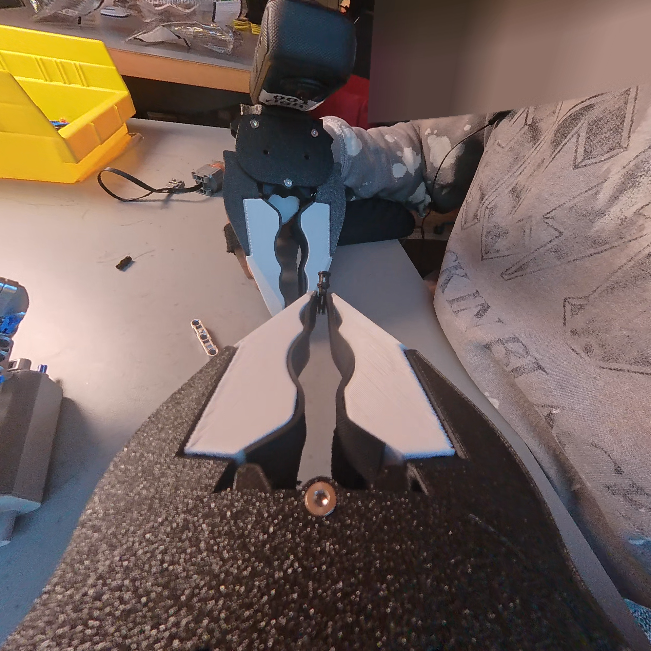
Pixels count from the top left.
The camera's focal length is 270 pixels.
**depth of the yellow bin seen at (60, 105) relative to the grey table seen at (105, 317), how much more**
around 0.188 metres

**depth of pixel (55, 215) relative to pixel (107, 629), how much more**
around 0.247 metres

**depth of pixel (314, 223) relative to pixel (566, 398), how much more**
around 0.052 metres

